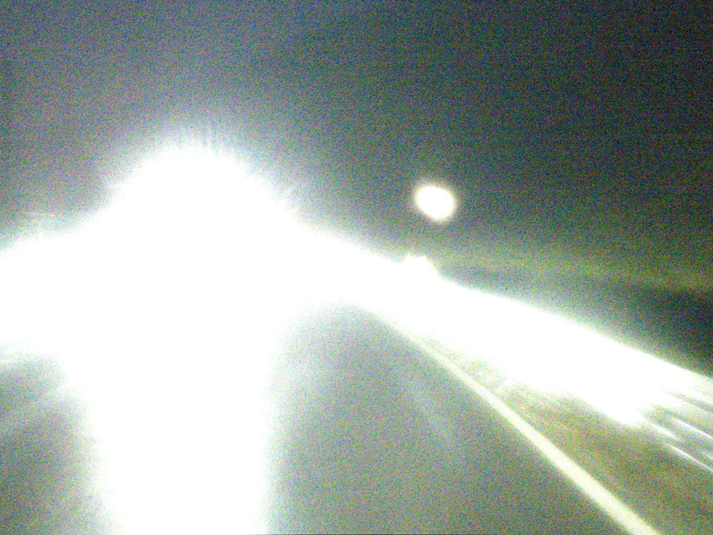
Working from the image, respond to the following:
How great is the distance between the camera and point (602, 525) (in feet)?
27.8

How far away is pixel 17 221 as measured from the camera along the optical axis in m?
37.7

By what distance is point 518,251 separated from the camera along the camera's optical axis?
3976 cm

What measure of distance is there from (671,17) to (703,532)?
2256 inches

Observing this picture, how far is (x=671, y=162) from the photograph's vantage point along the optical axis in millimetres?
39527

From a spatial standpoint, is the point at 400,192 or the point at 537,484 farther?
the point at 400,192

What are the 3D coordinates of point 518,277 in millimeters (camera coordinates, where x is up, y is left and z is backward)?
(-247, -4218, -39779)

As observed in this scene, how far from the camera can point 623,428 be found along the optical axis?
37.8 ft

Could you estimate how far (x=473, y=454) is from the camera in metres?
10.9

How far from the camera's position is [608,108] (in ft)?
244

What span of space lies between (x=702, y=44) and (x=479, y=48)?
20.8 m

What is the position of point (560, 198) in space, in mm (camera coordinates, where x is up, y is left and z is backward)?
(2096, -6221, -46472)

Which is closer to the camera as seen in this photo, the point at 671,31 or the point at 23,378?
the point at 23,378

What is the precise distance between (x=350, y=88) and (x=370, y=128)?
3.73ft

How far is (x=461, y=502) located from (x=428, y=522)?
597 mm

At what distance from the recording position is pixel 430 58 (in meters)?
39.6

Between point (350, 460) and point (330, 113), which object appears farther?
point (330, 113)

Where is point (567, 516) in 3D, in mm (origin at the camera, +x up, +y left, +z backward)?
(-1434, -1222, -8836)

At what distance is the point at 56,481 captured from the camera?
9976 mm

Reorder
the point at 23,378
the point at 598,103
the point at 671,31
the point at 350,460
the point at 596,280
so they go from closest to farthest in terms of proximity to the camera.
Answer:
the point at 350,460
the point at 23,378
the point at 596,280
the point at 671,31
the point at 598,103

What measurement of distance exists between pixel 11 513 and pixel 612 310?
53.6 ft

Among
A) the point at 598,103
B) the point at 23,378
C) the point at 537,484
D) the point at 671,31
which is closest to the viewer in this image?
the point at 537,484

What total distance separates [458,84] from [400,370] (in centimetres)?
758
